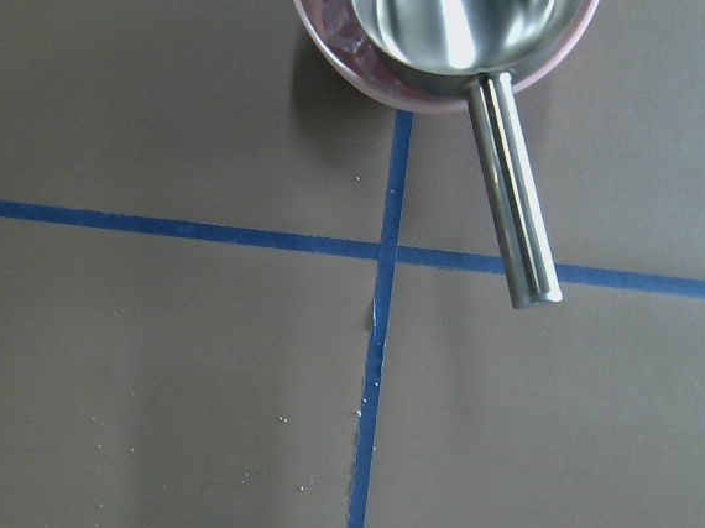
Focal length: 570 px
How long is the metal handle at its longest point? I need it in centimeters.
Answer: 9.6
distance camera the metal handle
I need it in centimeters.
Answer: 22.0
